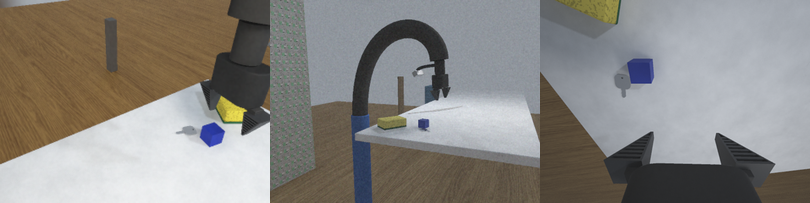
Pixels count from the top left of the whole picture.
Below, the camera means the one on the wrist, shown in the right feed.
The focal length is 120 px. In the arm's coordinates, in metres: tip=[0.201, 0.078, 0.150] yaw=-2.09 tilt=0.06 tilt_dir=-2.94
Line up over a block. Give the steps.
Block: pixel (640, 71)
Spot straight below the gripper: (679, 92)
Gap right in the image ~ -0.062 m
Gap up in the image ~ 0.051 m
Image right, in the arm's axes = (cos(yaw), sin(yaw)) = (cos(-2.09), sin(-2.09)) = (-0.496, -0.868)
Image up, in the arm's axes = (-sin(yaw), cos(yaw)) = (0.868, -0.496)
Move = gap right * image right + gap up * image up = -0.062 * (-0.496, -0.868) + 0.051 * (0.868, -0.496) = (0.075, 0.029) m
Goal = tip + move = (0.201, 0.078) + (0.075, 0.029) = (0.276, 0.107) m
Length of the move = sqrt(0.075**2 + 0.029**2) = 0.080 m
Already lined up (within 0.02 m)? 0.080 >= 0.02, so no
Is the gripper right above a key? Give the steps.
Key: pixel (622, 83)
Spot straight below the gripper: (679, 92)
Gap right in the image ~ -0.107 m
Gap up in the image ~ 0.020 m
Image right, in the arm's axes = (cos(yaw), sin(yaw)) = (cos(-2.09), sin(-2.09)) = (-0.496, -0.868)
Image up, in the arm's axes = (-sin(yaw), cos(yaw)) = (0.868, -0.496)
Move = gap right * image right + gap up * image up = -0.107 * (-0.496, -0.868) + 0.020 * (0.868, -0.496) = (0.070, 0.083) m
Goal = tip + move = (0.201, 0.078) + (0.070, 0.083) = (0.271, 0.161) m
Length of the move = sqrt(0.070**2 + 0.083**2) = 0.109 m
Lined up (within 0.02 m)? 0.109 >= 0.02, so no
